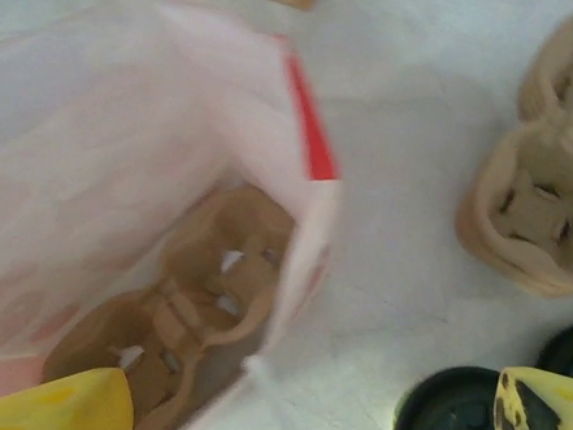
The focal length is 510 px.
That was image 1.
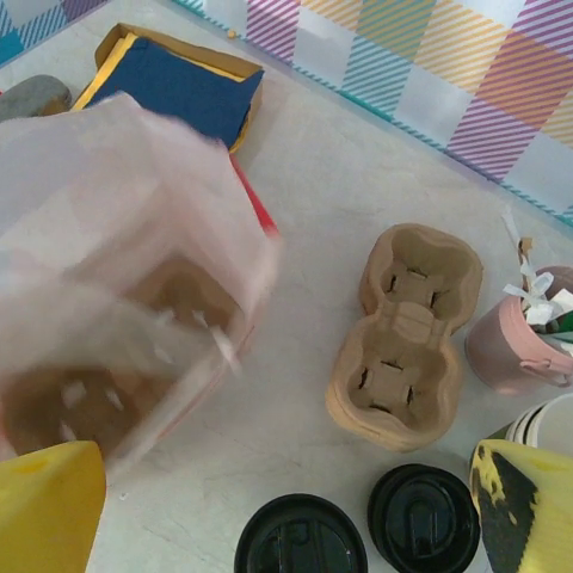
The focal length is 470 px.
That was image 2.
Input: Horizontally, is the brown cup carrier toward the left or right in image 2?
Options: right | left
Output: right
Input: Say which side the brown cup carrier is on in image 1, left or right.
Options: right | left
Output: left
